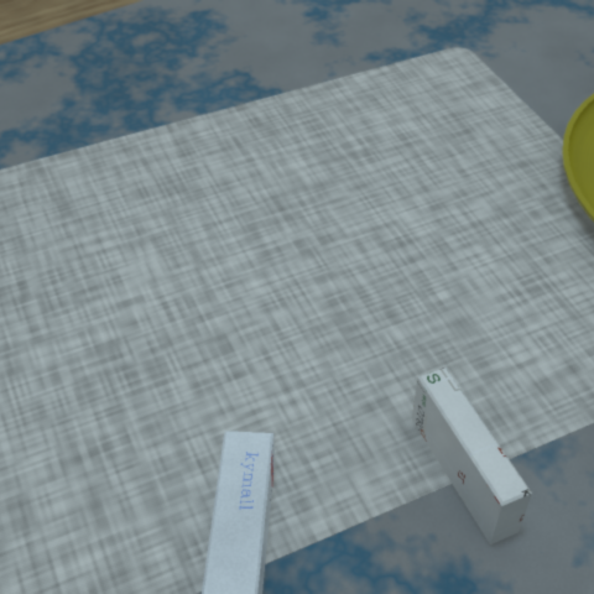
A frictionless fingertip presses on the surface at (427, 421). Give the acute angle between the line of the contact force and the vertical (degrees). 90°
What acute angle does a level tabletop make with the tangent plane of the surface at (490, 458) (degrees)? 0°
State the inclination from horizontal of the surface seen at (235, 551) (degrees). 0°
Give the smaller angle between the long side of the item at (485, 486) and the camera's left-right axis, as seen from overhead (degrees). 67°
